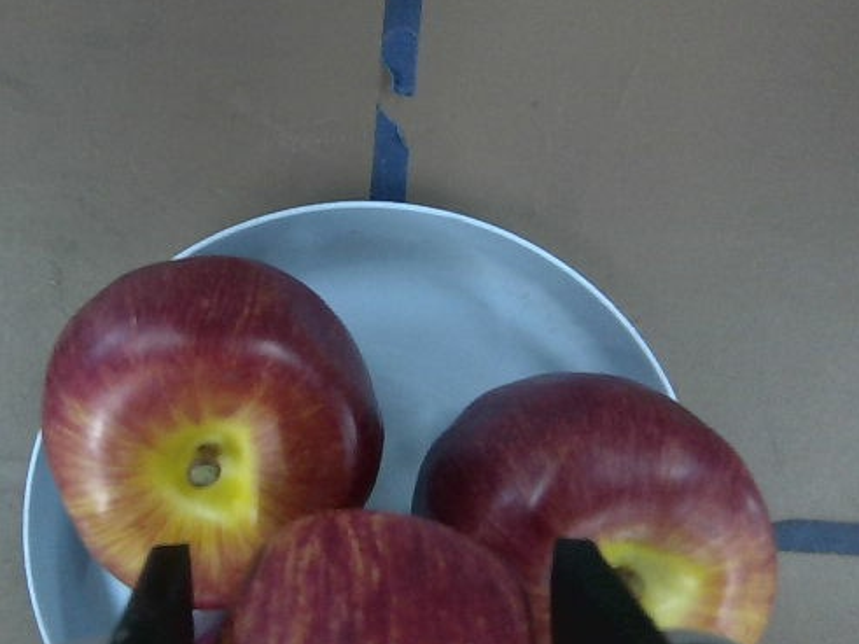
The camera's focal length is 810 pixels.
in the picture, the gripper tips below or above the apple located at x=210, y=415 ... Below.
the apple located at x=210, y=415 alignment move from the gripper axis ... 31 millimeters to the left, 31 millimeters up.
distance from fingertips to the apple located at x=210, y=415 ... 45 millimeters.
